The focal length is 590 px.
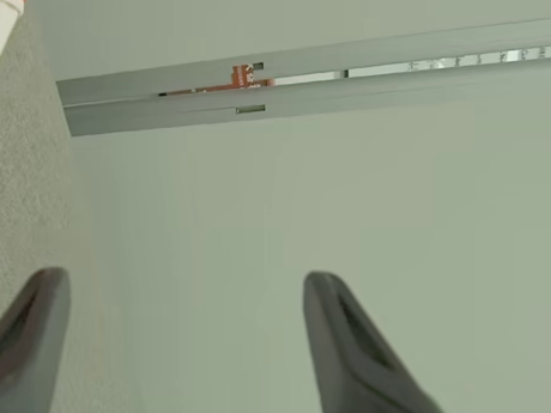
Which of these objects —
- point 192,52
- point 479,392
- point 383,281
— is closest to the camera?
point 192,52

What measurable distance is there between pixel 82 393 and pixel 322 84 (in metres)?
0.482

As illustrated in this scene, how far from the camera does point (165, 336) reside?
0.890 metres

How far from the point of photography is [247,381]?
3.089 feet

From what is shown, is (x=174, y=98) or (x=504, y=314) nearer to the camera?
(x=174, y=98)

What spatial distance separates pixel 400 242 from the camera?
82.2 cm

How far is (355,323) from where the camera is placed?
95mm

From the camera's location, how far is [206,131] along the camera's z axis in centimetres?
73.3

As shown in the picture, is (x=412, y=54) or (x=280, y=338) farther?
(x=280, y=338)

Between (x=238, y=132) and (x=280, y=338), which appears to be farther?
(x=280, y=338)

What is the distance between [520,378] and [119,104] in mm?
724

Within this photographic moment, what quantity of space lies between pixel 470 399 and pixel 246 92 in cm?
61.5

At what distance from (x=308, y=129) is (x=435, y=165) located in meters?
0.163

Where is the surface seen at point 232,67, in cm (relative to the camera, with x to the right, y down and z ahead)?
(-5.1, -16.2, 70.1)

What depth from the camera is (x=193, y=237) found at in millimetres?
806

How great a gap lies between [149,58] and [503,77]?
40.1 cm

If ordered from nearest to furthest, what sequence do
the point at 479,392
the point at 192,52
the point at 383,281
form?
the point at 192,52 → the point at 383,281 → the point at 479,392

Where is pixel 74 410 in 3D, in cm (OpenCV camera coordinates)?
(-11.9, 12.3, 32.9)

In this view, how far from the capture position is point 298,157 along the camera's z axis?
758 mm

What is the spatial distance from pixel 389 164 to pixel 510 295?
0.273 metres

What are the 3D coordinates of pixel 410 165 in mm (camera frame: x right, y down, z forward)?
(162, -48, 769)

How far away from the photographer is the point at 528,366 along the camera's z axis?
3.077ft

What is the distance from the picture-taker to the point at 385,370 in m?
0.084
